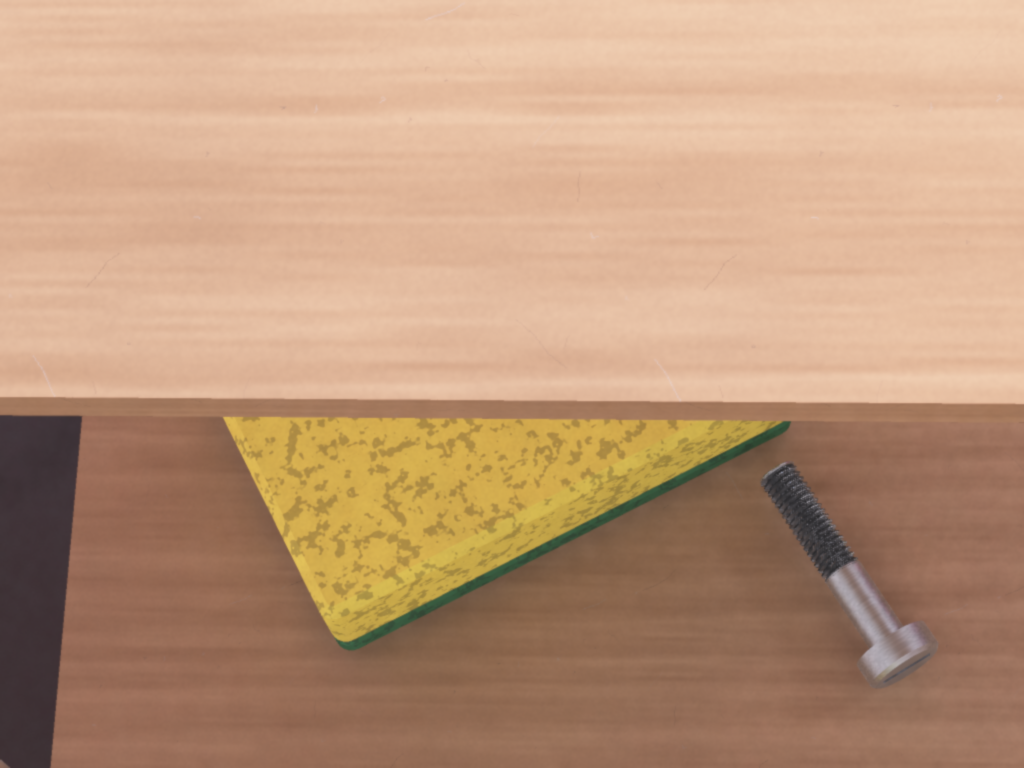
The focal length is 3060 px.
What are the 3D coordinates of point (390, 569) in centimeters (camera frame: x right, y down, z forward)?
(-2.3, 3.5, 57.4)

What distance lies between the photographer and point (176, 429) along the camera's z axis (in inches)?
24.23

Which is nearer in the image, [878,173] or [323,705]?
[878,173]

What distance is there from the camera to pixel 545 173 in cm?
34.5

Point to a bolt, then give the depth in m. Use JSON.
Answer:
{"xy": [850, 583], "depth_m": 0.580}

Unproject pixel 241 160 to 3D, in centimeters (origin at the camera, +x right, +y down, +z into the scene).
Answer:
(-3.1, -2.5, 34.9)

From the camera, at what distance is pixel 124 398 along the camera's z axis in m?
0.341

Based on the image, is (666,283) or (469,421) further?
(469,421)

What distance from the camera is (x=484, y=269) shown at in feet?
1.121

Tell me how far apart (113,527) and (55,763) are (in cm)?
4.9

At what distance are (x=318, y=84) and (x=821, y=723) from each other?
0.870ft

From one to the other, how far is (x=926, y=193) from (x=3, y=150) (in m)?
0.105

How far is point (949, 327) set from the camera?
1.097ft

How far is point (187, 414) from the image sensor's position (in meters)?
0.345

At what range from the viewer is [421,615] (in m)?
0.596

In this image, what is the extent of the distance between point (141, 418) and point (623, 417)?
29.0cm

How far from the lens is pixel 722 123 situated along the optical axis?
1.132ft
